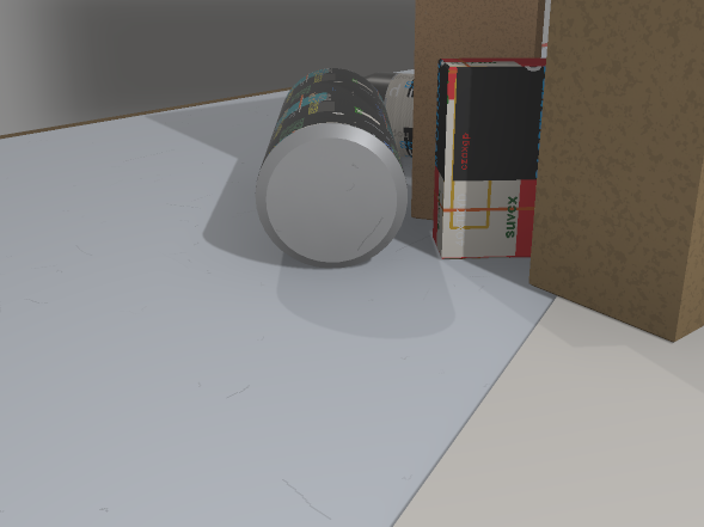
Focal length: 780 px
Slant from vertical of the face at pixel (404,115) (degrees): 12 deg
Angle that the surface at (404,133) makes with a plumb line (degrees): 12 deg
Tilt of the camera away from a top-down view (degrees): 68 deg
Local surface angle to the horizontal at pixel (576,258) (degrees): 90 deg
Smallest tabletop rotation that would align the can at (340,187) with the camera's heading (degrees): 1 deg
